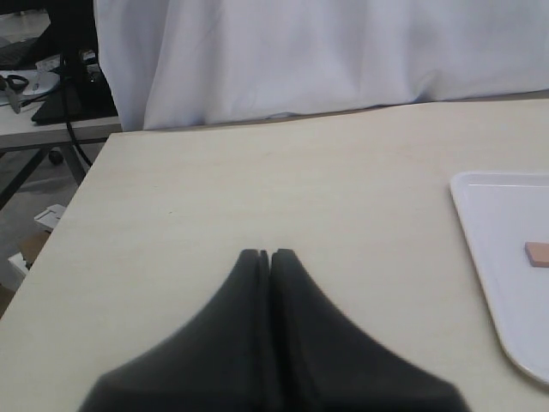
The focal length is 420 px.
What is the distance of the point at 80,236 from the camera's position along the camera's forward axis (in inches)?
18.39

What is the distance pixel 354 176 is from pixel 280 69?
0.710 ft

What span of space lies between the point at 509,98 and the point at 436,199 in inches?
11.94

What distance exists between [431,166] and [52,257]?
0.435m

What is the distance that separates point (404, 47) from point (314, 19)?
0.448 ft

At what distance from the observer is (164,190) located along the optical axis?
1.723 feet

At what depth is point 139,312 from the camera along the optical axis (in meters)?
0.365

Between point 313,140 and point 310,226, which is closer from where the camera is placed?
point 310,226

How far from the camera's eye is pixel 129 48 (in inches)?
24.87

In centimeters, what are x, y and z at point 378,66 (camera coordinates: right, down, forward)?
(15.4, -17.5, 61.6)

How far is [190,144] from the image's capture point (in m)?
0.625

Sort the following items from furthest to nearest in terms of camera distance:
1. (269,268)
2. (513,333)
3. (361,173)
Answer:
(361,173)
(513,333)
(269,268)

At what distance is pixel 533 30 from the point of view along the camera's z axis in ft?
1.937

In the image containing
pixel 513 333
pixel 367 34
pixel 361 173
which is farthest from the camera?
pixel 367 34

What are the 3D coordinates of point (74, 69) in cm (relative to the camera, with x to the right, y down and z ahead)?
(-37.1, -22.0, 79.6)

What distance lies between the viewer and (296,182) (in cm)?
51.0

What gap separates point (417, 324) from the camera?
12.63 inches

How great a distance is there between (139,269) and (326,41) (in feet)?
1.322

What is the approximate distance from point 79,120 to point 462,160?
0.645 meters

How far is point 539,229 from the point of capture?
39.5 cm

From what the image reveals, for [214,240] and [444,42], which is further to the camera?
[444,42]

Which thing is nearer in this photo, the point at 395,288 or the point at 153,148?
the point at 395,288

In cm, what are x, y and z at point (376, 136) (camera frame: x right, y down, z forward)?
(14.3, -7.1, 58.7)
